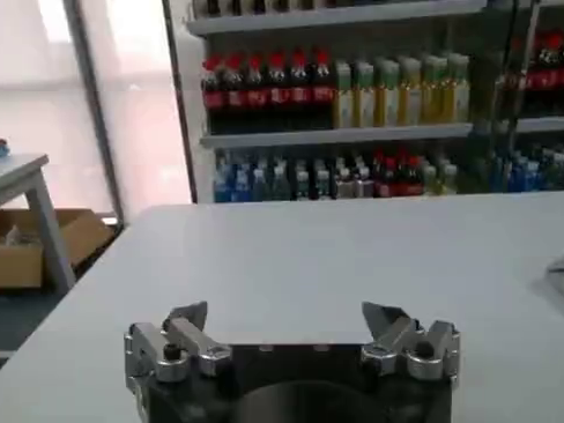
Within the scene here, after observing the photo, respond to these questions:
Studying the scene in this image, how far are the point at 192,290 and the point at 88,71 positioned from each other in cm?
181.3

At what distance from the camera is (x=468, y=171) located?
1.323 metres

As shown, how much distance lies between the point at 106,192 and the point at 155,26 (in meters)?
0.908

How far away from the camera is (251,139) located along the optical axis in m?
1.273

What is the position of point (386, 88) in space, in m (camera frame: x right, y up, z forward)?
(0.332, 0.393, 1.237)

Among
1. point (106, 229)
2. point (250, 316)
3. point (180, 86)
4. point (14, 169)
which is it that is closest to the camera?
point (250, 316)

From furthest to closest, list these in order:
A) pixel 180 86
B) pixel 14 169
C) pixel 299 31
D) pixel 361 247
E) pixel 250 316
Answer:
pixel 299 31 → pixel 180 86 → pixel 14 169 → pixel 361 247 → pixel 250 316

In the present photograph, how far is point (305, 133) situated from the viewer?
1.256m

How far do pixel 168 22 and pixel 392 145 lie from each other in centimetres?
87.4

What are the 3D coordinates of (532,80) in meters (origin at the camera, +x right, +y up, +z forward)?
(0.775, 0.407, 1.220)

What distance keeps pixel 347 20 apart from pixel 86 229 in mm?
1577

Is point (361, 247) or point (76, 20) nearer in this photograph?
point (361, 247)

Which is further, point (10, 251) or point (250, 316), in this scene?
point (10, 251)

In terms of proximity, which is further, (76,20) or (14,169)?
(76,20)

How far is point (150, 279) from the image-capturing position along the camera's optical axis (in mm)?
405

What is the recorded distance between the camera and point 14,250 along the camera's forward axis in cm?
168.5

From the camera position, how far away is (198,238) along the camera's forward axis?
487mm

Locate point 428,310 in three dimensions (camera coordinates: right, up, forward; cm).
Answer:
(12.9, -8.8, 34.3)

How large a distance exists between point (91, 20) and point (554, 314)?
80.44 inches

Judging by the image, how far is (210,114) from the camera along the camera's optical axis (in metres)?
1.289

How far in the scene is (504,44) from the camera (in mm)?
1064

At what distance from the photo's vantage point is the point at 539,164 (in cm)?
132.1

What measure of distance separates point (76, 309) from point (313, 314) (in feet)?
0.752
